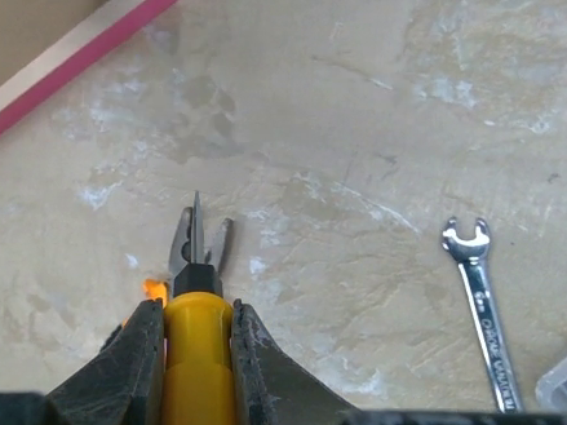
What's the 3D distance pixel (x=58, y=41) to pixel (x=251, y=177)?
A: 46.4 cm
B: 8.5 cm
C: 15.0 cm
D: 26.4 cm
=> C
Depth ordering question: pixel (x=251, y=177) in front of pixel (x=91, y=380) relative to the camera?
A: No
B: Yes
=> A
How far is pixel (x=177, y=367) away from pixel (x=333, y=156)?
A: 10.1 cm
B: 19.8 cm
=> B
